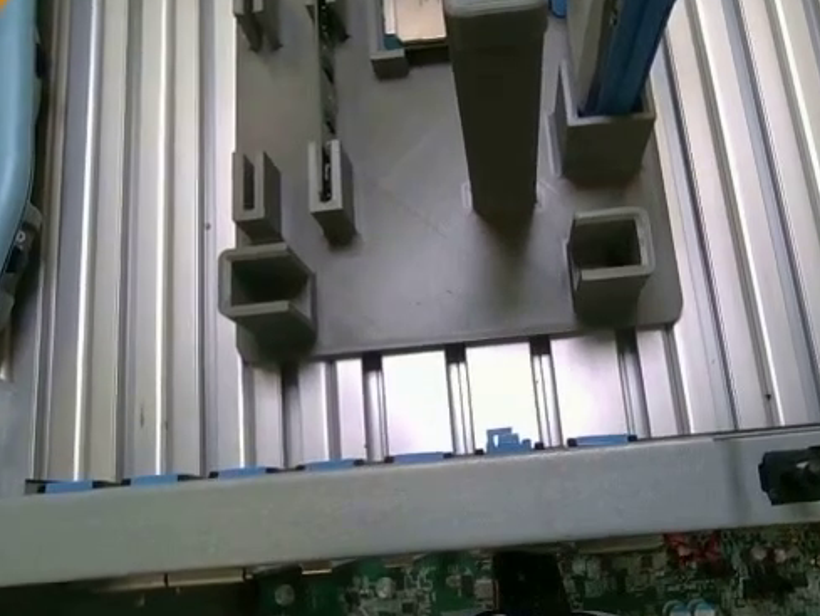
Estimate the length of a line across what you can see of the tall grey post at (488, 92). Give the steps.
True size ≈ 2.8 cm
Opposite edges: (456, 92), (539, 92)
Apparent size = 539 − 456 = 83 px
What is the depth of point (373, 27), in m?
0.325
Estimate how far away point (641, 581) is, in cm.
26.0
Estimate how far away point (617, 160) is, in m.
0.305
